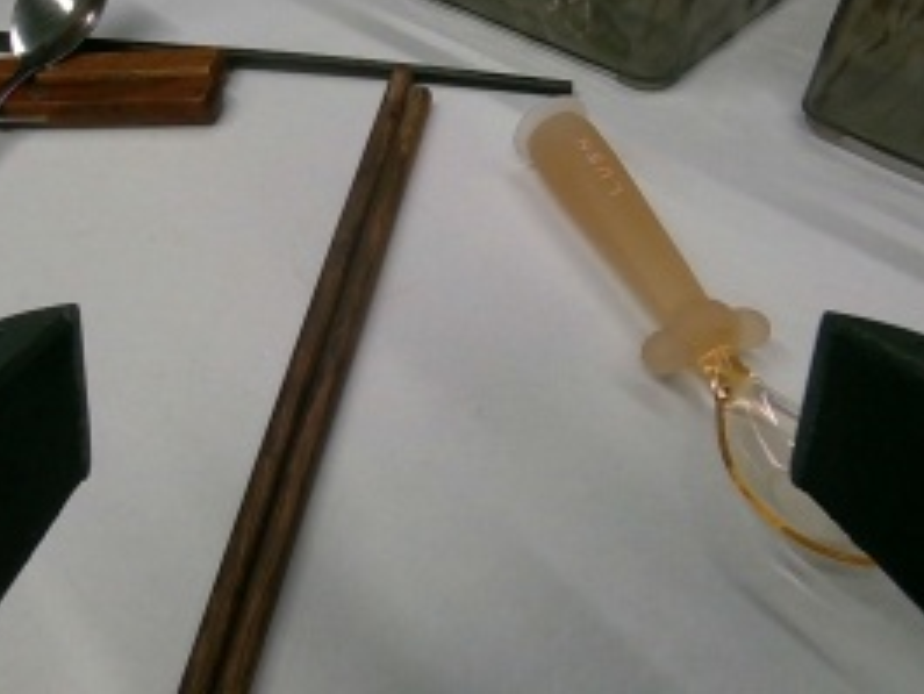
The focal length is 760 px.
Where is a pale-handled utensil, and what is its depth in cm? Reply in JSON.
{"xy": [702, 336], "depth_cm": 15.2}
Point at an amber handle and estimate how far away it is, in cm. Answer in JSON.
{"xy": [155, 88], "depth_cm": 24.1}
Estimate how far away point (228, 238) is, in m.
0.20
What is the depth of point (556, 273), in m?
0.18
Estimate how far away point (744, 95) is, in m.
0.21
